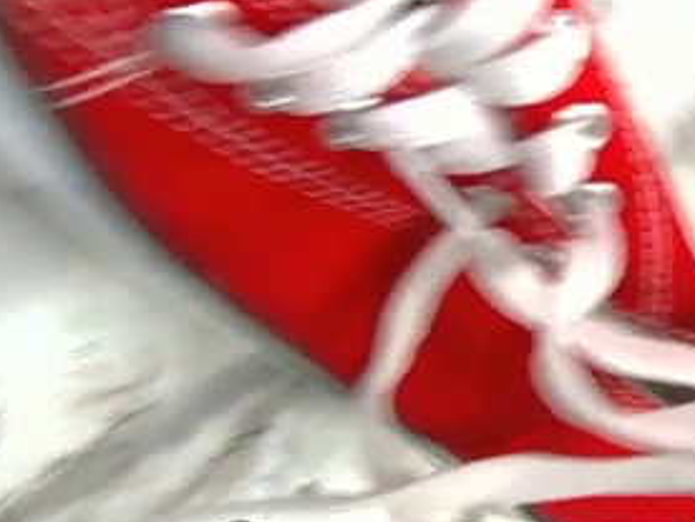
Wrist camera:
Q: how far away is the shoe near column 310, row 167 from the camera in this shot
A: 178 mm.
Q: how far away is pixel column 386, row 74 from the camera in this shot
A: 165 mm.
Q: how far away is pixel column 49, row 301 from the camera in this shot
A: 192 mm.
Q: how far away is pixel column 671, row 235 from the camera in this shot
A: 197 mm.
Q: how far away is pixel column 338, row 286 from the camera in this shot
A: 189 mm.
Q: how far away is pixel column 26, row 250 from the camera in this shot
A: 188 mm.
